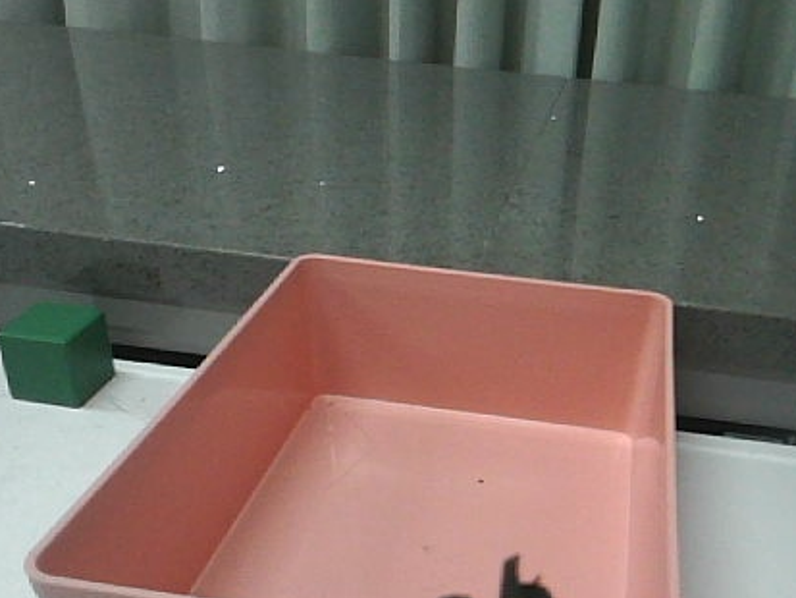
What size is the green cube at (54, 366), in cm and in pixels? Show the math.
Actual span ~ 6.8 cm
Edge pixels: (54, 303), (54, 404)
Apparent span = 404 - 303 = 101 px
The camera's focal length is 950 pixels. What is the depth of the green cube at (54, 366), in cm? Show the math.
Distance from the camera = focal length * actual span / apparent span = 950 * 6.8 / 101 = 64.0 cm
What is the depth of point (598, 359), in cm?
60.2
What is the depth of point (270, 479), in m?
0.56
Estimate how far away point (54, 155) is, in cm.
76.9
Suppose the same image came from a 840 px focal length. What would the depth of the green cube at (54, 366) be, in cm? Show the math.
Distance from the camera = focal length * actual span / apparent span = 840 * 6.8 / 101 = 56.6 cm
